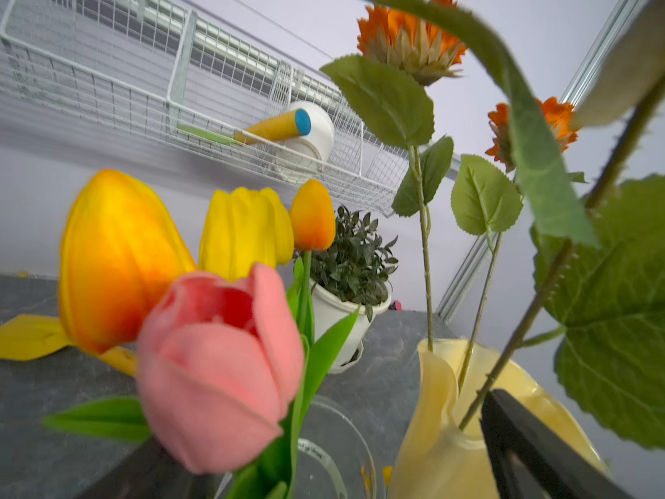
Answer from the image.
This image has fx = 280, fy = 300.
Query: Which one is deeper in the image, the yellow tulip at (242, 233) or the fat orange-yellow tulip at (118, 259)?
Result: The yellow tulip.
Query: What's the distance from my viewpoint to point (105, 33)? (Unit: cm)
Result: 35.6 cm.
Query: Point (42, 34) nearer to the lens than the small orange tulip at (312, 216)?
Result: No.
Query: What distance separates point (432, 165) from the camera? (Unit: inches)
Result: 9.3 in.
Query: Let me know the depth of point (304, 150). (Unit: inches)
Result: 14.1 in.
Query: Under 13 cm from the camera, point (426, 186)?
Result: No.
